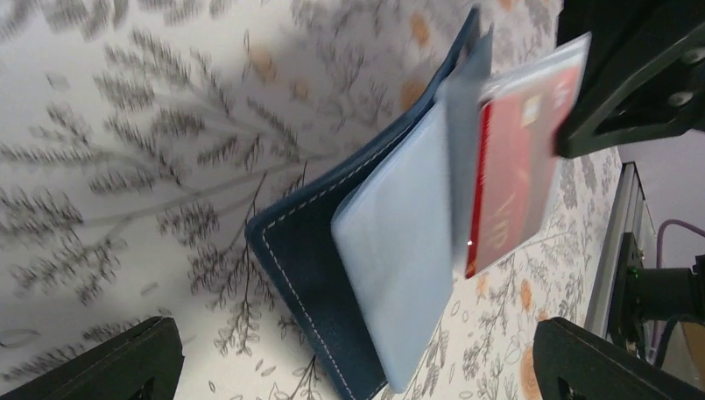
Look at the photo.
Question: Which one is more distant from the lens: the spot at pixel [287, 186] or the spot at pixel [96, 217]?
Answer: the spot at pixel [287, 186]

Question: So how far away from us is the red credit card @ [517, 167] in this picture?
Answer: 15.1 cm

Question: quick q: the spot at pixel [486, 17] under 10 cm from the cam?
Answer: no

